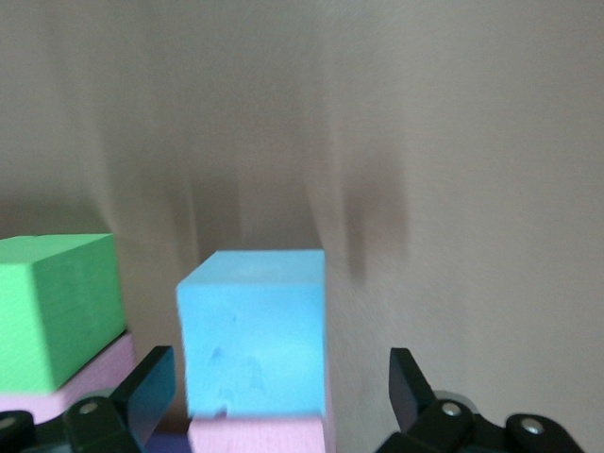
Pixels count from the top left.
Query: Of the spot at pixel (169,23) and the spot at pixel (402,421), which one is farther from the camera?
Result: the spot at pixel (169,23)
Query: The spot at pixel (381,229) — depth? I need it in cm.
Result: about 19.6 centimeters
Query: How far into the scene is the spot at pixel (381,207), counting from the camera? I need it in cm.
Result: about 19.4 centimeters
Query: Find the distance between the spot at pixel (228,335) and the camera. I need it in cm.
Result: about 13.3 centimeters
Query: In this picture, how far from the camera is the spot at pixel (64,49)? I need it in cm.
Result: about 19.0 centimeters
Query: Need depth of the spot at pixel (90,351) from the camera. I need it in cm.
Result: about 18.6 centimeters
